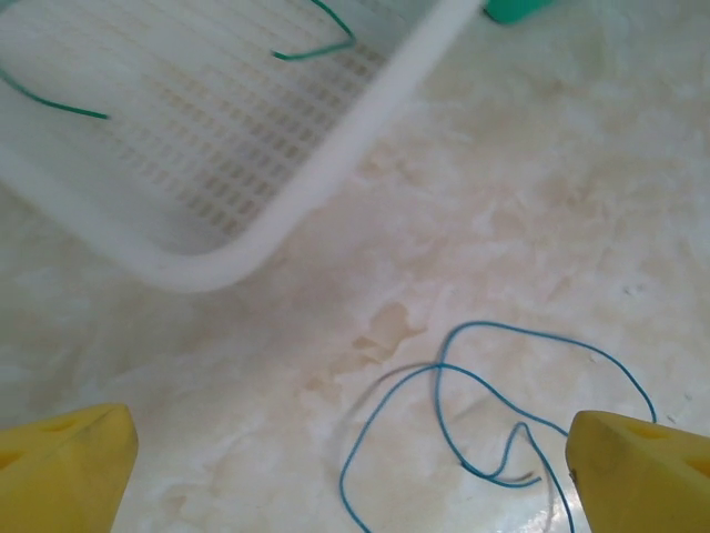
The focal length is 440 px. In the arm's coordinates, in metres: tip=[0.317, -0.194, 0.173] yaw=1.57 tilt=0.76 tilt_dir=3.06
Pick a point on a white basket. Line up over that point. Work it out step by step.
White basket: at (225, 139)
Where the gripper would land: (329, 414)
Error right in the image ≈ -0.071 m
Error up in the image ≈ 0.170 m
Image right, in the arm's axes = (cos(yaw), sin(yaw)) = (cos(1.57), sin(1.57)) = (0.001, 1.000)
Image up, in the arm's axes = (-sin(yaw), cos(yaw)) = (-1.000, 0.001)
Move = error right × image right + error up × image up = -0.071 × (0.001, 1.000) + 0.170 × (-1.000, 0.001) = (-0.170, -0.071) m
Target = tip + move = (0.317, -0.194) + (-0.170, -0.071) = (0.147, -0.265) m
Length of the move = √((-0.170)² + (-0.071)²) = 0.184 m
Lined up to begin with (within 0.02 m)? 0.184 ≥ 0.02, so no
